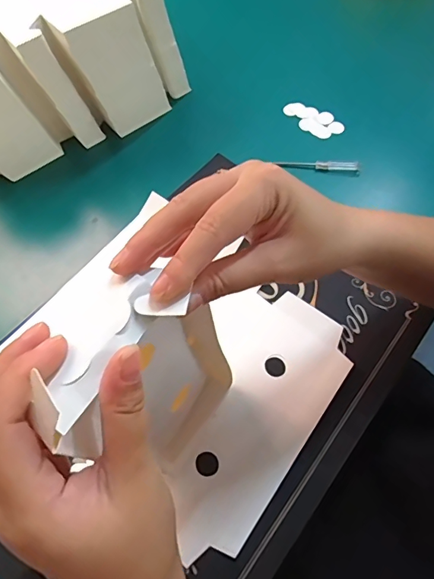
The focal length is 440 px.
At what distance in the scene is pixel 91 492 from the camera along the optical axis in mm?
213

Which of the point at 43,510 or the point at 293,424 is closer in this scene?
the point at 43,510

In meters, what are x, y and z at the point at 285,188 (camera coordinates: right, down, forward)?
(0.037, -0.053, 0.225)

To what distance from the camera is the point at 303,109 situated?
530 millimetres

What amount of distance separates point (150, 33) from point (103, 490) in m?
0.448

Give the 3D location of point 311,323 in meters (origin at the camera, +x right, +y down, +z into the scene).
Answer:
(0.090, 0.031, 0.406)

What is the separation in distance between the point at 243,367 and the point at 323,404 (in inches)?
2.98

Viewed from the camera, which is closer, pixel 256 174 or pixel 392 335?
pixel 256 174

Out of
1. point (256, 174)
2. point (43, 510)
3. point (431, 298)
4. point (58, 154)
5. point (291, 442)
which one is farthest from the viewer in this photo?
point (58, 154)

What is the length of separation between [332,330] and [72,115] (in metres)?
0.359

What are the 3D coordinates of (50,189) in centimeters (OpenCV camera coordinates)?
(-20.3, -12.6, 56.3)

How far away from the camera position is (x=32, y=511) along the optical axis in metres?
0.200

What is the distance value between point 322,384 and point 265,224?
0.668ft

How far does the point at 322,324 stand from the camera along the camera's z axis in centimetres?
40.4

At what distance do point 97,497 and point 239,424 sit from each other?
18.5cm

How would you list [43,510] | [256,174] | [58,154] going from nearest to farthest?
[43,510]
[256,174]
[58,154]

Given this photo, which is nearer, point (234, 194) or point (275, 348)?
point (234, 194)

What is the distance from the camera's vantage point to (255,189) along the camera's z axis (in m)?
0.223

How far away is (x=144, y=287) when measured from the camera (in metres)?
0.230

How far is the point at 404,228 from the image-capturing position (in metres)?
0.286

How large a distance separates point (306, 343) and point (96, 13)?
371mm

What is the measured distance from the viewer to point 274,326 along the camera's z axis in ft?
1.343

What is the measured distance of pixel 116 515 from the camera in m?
0.211
